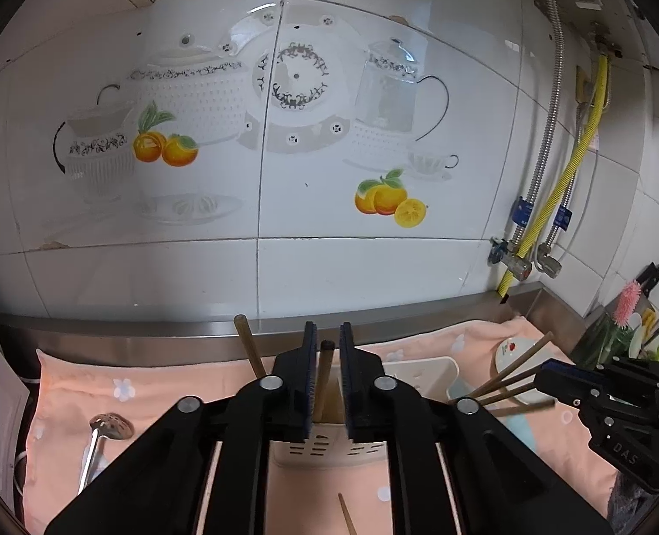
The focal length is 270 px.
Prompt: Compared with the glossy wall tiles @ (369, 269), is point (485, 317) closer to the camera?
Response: Nope

